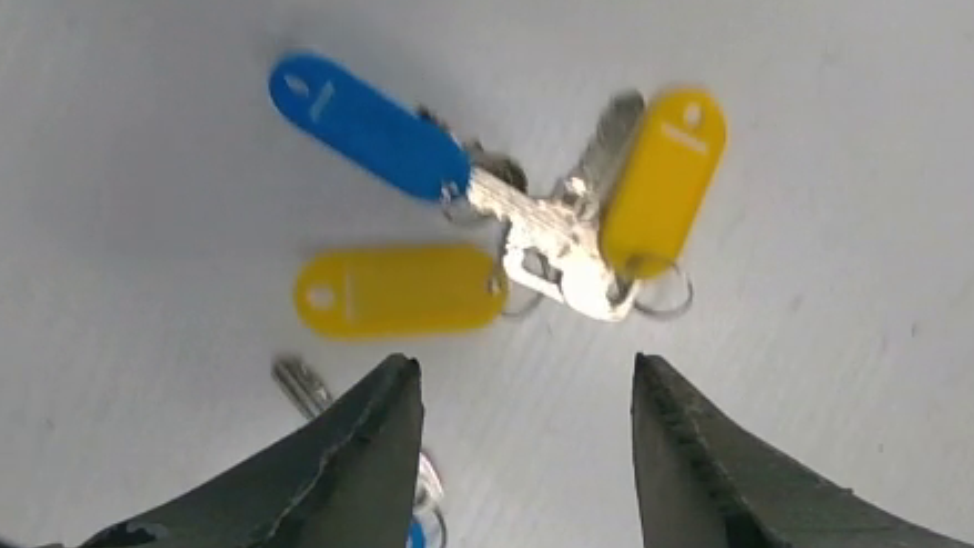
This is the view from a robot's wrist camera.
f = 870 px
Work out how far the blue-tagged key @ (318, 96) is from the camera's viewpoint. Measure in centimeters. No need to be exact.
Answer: It's about 18 centimeters away.
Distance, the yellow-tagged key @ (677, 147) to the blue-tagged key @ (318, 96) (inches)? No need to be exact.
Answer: Estimated: 3 inches.
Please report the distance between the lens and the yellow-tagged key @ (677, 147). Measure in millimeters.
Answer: The depth is 211 millimeters.
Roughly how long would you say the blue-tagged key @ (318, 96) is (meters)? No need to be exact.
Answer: About 0.05 meters.
